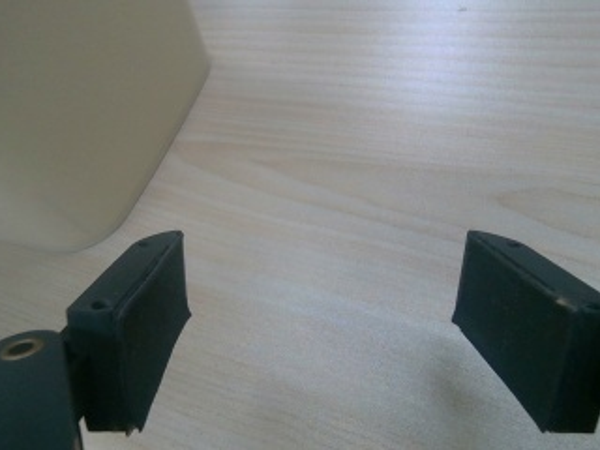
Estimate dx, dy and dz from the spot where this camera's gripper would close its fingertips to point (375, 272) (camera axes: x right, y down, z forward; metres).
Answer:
(0.022, 0.010, 0.033)

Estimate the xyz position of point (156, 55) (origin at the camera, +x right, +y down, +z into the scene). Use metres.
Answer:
(-0.064, -0.076, 0.179)

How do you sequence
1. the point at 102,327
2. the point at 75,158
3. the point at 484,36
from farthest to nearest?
the point at 484,36 → the point at 75,158 → the point at 102,327

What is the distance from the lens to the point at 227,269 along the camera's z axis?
0.516ft

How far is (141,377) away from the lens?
72 millimetres

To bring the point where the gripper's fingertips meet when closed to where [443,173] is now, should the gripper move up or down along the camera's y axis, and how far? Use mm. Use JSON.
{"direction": "up", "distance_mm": 27}

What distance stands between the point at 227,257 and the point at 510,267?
105mm

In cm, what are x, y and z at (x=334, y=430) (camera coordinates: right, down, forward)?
(1.0, 6.1, 12.2)

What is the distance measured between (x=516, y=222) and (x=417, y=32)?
0.118 metres

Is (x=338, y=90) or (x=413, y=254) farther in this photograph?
(x=338, y=90)

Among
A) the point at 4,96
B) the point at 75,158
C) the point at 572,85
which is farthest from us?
the point at 572,85

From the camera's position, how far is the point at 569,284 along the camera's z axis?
0.243ft

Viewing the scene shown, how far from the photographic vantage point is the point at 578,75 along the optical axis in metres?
0.177

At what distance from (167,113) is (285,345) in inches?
4.90

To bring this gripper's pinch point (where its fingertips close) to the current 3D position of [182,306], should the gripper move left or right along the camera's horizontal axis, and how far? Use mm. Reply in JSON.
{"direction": "left", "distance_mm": 33}

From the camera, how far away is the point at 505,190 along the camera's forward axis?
0.506 ft

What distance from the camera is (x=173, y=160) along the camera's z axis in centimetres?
19.4

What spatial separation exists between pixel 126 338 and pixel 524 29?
221 millimetres

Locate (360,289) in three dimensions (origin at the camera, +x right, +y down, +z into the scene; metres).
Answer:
(0.021, 0.023, 0.143)

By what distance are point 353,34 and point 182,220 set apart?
13.6 centimetres

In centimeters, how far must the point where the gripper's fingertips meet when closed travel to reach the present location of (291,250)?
4.5

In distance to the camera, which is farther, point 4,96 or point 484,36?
point 484,36

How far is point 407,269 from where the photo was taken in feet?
0.475

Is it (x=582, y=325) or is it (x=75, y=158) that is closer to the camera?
(x=582, y=325)

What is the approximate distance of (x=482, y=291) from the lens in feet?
0.299

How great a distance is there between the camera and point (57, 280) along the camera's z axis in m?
0.169
